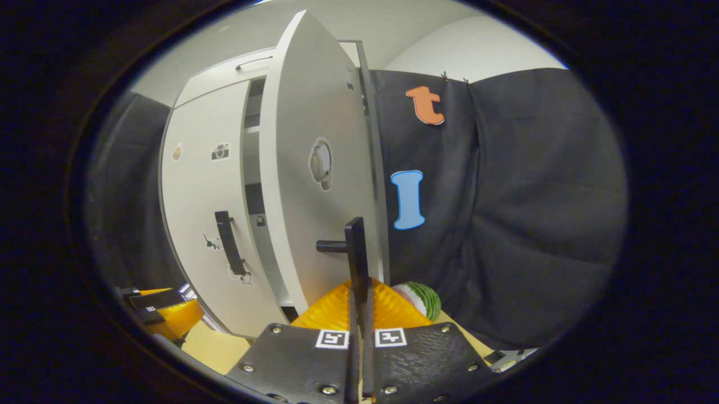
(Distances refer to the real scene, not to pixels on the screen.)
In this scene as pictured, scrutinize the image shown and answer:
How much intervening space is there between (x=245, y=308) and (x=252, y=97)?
602 mm

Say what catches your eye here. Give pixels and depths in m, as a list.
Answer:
- watermelon slice [418, 297]: 0.572 m

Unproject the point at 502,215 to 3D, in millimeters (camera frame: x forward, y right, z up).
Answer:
(673, 683, -47)

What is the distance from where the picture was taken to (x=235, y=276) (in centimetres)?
29.9

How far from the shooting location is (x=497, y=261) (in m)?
0.701

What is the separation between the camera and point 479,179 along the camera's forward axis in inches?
30.58

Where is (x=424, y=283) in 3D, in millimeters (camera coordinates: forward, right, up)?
(886, 362, -489)

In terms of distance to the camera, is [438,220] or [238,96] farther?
[438,220]

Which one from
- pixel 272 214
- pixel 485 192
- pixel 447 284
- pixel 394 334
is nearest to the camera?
pixel 394 334

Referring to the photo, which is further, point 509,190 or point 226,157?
point 509,190

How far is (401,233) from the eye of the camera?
81.3 centimetres

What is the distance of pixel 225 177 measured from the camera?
0.875 ft

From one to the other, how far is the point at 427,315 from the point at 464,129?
3.229 ft

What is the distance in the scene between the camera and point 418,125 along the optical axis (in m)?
0.762

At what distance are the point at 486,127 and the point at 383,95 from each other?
0.573 metres

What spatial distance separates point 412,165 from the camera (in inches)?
30.76

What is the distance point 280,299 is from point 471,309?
119.0cm

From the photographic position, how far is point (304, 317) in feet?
0.262
